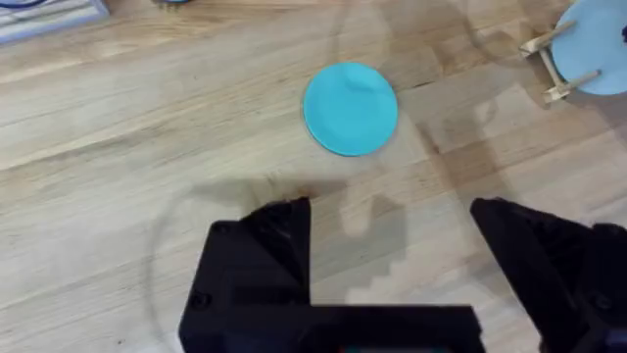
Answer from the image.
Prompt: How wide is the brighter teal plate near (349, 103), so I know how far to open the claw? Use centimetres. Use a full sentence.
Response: The span of the brighter teal plate near (349, 103) from edge to edge is 12 centimetres.

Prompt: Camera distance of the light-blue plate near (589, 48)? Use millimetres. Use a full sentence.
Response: In camera coordinates, the light-blue plate near (589, 48) has a depth of 418 millimetres.

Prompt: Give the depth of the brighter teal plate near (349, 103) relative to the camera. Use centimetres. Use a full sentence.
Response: The distance from the camera to the brighter teal plate near (349, 103) is 43 centimetres.

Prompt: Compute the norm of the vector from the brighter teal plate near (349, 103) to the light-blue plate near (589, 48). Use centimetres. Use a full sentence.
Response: The straight-line distance between the brighter teal plate near (349, 103) and the light-blue plate near (589, 48) is 29 centimetres.

